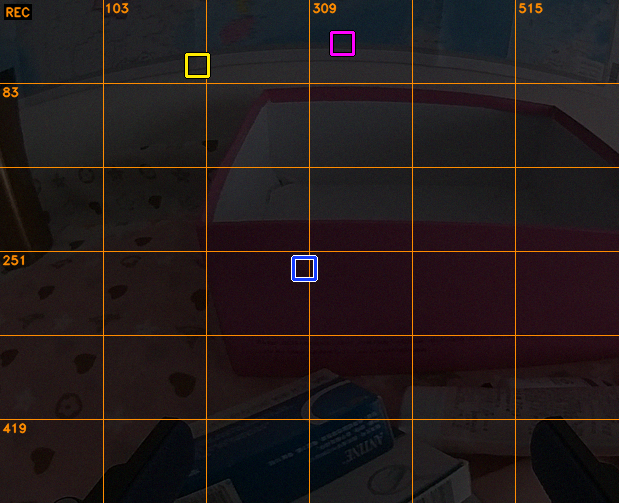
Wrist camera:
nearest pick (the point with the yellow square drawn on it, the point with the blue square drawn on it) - The point with the blue square drawn on it.
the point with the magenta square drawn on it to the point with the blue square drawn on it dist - 289 millimeters.
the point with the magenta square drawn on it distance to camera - 375 millimeters.
